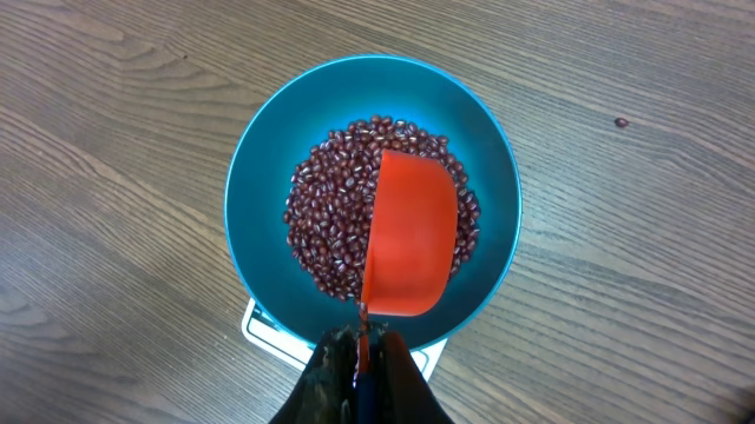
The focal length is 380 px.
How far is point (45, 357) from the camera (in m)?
0.369
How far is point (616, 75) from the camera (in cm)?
28.1
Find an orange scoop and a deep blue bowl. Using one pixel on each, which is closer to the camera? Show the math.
Orange scoop: pixel (413, 231), depth ≈ 11.4 cm
Deep blue bowl: pixel (355, 87), depth ≈ 24.0 cm
Compare the depths: 11.4 < 24.0
Closer: orange scoop
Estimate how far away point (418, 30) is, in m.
0.313
